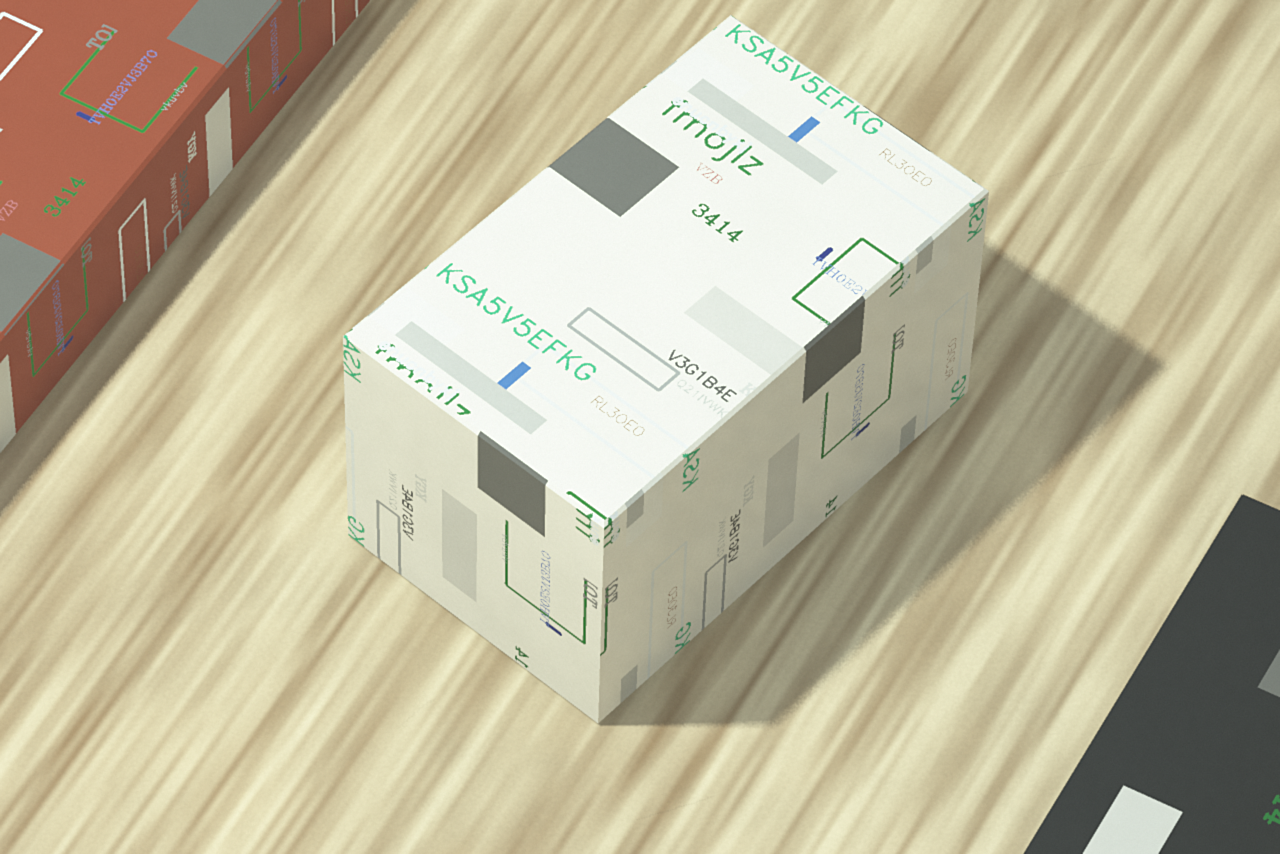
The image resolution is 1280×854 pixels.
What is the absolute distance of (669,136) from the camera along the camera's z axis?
1.217m

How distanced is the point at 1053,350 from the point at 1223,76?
0.088m

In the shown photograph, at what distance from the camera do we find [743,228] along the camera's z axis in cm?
120.2

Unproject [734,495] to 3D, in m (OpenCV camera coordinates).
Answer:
(0.019, 0.014, 1.197)

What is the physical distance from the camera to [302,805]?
1.196 metres

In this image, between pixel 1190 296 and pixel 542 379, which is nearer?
pixel 542 379

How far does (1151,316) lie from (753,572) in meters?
0.113

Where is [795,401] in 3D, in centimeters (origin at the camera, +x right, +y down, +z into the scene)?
(3.1, -0.5, 119.4)

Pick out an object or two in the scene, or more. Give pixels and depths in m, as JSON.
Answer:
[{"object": "box", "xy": [661, 364], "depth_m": 1.180}]

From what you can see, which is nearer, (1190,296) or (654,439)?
(654,439)

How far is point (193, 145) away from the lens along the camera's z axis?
4.169ft

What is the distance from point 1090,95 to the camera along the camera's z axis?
4.316 feet

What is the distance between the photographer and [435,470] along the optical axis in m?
1.191

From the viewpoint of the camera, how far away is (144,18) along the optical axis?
1276 mm

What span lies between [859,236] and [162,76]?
0.536ft

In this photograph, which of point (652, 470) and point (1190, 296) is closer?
point (652, 470)

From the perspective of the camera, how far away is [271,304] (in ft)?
4.180

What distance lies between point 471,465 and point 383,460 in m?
0.031
